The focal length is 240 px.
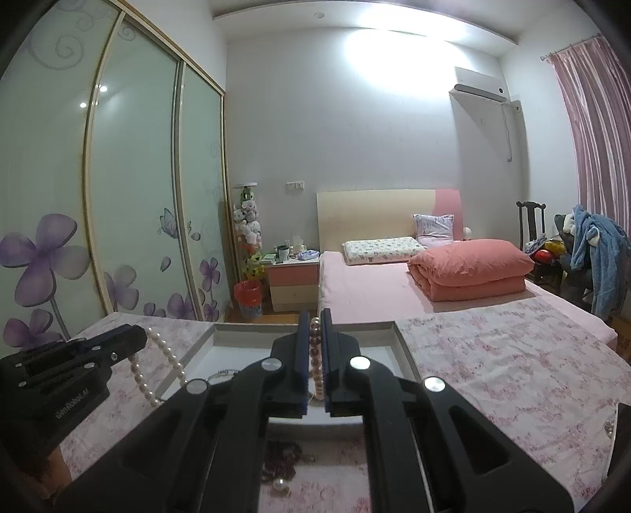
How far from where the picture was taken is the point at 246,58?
1.947 m

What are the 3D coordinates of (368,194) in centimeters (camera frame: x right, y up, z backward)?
(50.7, 59.1, -218.2)

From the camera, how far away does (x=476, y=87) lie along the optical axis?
1741 mm

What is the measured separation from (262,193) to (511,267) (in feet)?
7.032

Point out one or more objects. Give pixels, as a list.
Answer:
- dark red bead bracelet (282, 459)
- white pearl strand (169, 355)

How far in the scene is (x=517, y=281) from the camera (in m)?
1.021

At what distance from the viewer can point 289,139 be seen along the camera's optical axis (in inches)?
84.84

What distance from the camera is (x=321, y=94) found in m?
2.038

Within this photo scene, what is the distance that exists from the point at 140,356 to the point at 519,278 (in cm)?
164.8

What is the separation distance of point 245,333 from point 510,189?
3156mm

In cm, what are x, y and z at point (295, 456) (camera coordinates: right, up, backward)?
(-1.9, -19.9, -18.1)

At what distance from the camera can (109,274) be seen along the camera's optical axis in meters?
0.831

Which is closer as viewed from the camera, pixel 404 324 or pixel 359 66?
pixel 404 324

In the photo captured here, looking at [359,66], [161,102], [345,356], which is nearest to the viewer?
[345,356]

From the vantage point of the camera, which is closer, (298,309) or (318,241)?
(298,309)

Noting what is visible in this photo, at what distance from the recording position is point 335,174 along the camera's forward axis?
2211 millimetres

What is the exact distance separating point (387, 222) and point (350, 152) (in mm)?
761

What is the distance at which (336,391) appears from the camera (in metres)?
0.069
